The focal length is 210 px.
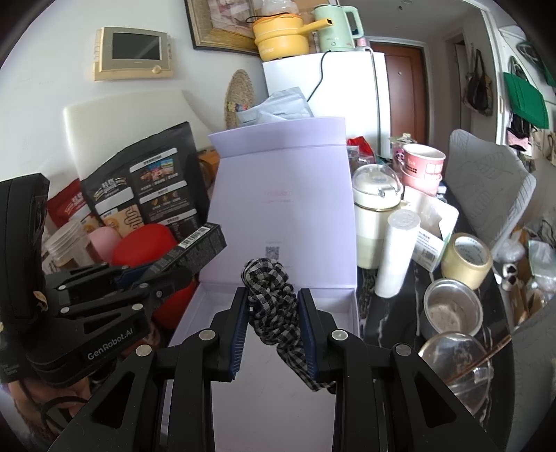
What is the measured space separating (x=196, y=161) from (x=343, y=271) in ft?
0.844

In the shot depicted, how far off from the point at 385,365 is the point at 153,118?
22.44 inches

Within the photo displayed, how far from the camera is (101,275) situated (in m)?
0.129

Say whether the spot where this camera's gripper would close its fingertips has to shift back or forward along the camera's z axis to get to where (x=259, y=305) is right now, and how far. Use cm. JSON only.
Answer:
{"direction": "back", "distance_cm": 1.9}

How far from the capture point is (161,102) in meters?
0.407

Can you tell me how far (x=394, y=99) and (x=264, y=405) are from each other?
3781 millimetres

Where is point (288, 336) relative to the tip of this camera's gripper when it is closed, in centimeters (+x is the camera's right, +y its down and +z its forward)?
(0.7, 1.7, -2.3)

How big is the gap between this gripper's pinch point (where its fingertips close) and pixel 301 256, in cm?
14.7

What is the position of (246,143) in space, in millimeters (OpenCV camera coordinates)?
(-44, -155, 329)

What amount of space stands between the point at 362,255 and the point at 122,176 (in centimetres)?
40.3

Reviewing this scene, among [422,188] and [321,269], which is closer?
[321,269]

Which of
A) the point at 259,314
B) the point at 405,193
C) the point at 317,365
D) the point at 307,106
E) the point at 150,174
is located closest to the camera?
the point at 317,365

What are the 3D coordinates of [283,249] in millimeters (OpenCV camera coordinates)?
(13, 16, 280)

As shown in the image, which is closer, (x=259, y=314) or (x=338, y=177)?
(x=259, y=314)

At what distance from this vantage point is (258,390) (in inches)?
8.24

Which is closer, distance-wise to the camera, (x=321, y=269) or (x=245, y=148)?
(x=321, y=269)

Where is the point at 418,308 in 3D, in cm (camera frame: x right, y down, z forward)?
(21.8, 10.6, 25.4)

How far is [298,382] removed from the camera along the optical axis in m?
0.212

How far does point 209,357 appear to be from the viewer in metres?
0.068

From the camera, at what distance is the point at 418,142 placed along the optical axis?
2.684 metres

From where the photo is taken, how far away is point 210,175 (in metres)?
0.492

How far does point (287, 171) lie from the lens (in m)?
0.315

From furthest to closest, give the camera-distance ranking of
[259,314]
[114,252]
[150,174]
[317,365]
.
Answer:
[150,174], [114,252], [259,314], [317,365]

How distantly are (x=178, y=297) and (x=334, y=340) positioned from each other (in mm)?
255

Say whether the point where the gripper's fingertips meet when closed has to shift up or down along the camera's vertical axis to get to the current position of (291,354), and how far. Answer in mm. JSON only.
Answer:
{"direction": "down", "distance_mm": 32}

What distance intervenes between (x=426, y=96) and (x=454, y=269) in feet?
11.701

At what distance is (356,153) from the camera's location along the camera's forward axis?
555 millimetres
